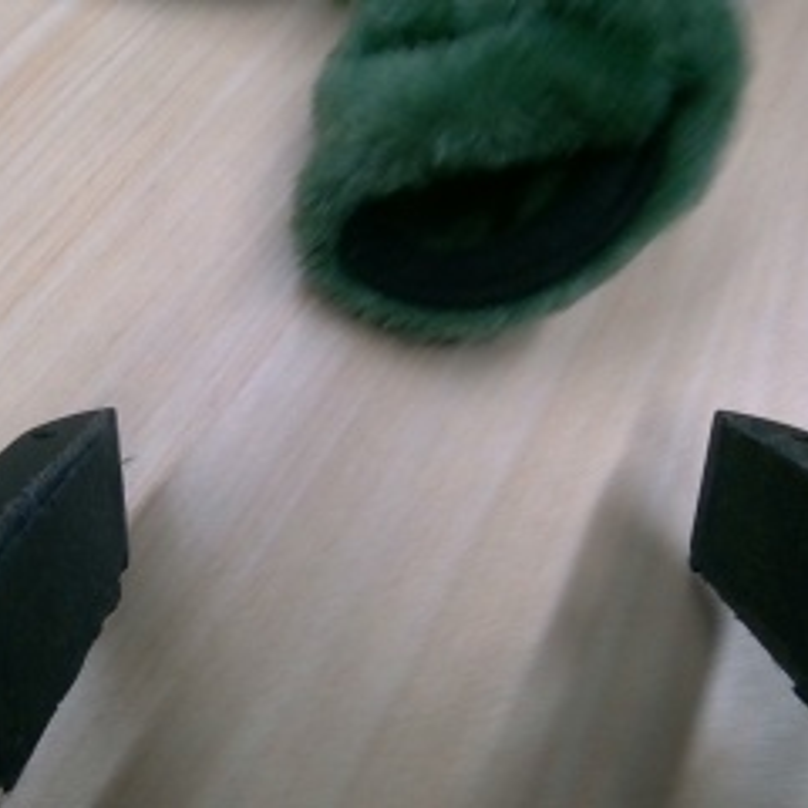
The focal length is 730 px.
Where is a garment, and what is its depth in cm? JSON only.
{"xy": [510, 166], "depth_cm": 10.8}
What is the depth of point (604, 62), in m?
0.098
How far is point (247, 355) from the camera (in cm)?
11.8
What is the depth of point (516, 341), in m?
0.119
